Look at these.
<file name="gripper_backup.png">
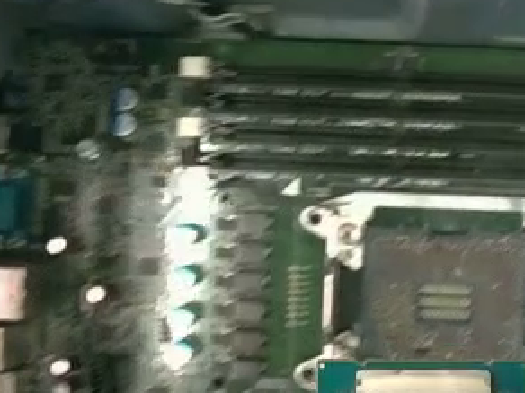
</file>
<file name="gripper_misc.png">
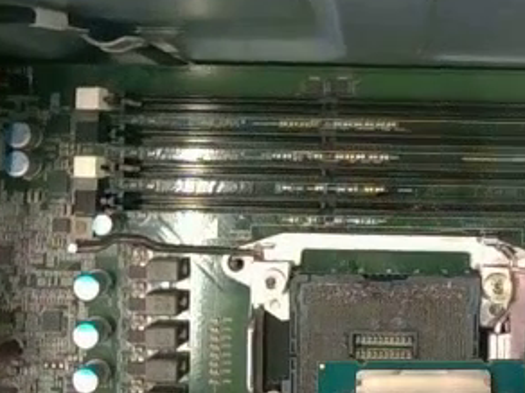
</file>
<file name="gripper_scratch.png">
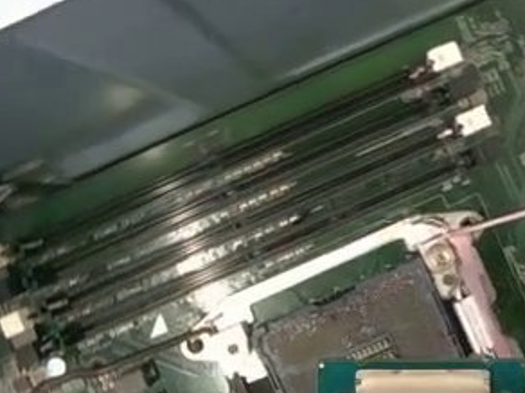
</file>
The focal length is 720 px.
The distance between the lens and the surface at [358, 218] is 9 inches.
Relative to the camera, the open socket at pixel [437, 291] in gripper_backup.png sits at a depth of 10 inches.
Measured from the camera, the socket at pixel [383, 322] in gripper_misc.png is 9 inches away.
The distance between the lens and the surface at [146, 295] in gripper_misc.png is 9 inches.
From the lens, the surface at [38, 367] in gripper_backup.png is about 11 inches away.
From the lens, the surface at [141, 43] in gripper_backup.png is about 11 inches away.
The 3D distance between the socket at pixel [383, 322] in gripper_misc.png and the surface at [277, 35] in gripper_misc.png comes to 4 inches.
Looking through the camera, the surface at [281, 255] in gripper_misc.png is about 9 inches away.
